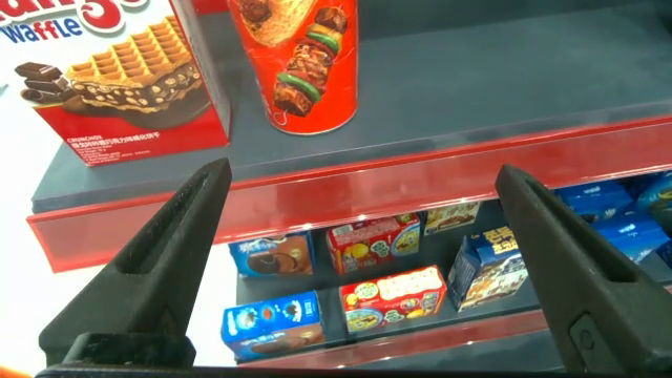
The surface at (168, 170) — depth?
A: 9.5 centimetres B: 14.4 centimetres C: 21.8 centimetres D: 6.3 centimetres
C: 21.8 centimetres
What's the z-distance of the surface at (349, 353) from the camera?
A: 48.9 centimetres B: 6.4 centimetres C: 24.9 centimetres D: 12.7 centimetres
A: 48.9 centimetres
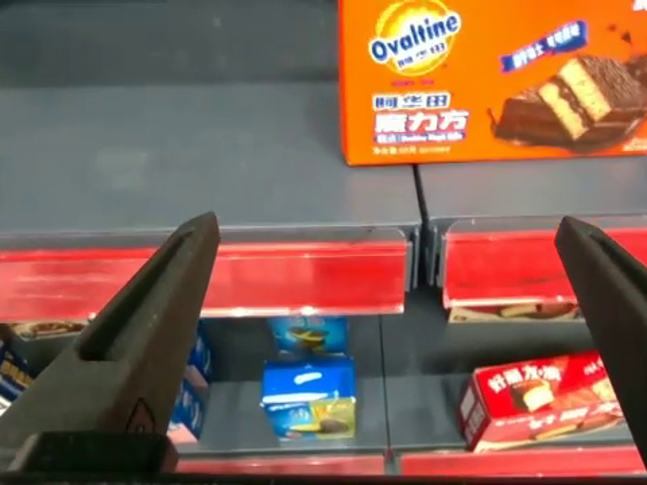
The surface at (84, 173) — depth?
A: 56.0 centimetres B: 26.7 centimetres
B: 26.7 centimetres
What's the z-distance of the surface at (228, 170) from the camera?
A: 25.9 centimetres B: 15.3 centimetres C: 9.1 centimetres
A: 25.9 centimetres
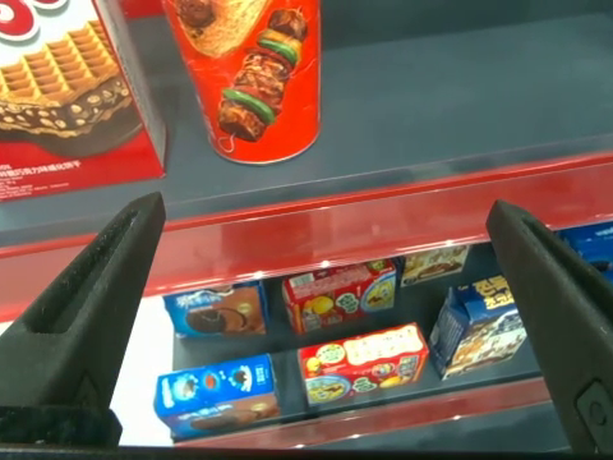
The surface at (257, 293) — depth?
A: 22.0 centimetres B: 33.5 centimetres C: 14.4 centimetres D: 51.0 centimetres
D: 51.0 centimetres
What's the z-distance of the surface at (428, 377) from the camera?
A: 103.5 centimetres B: 24.2 centimetres C: 50.1 centimetres D: 11.7 centimetres
C: 50.1 centimetres
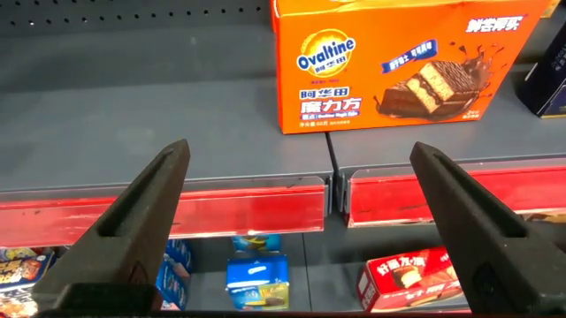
The surface at (528, 166) — depth?
A: 21.6 centimetres B: 10.4 centimetres C: 44.9 centimetres D: 93.3 centimetres
A: 21.6 centimetres
What's the z-distance of the surface at (356, 164) from the camera?
A: 22.7 centimetres B: 10.3 centimetres
A: 22.7 centimetres
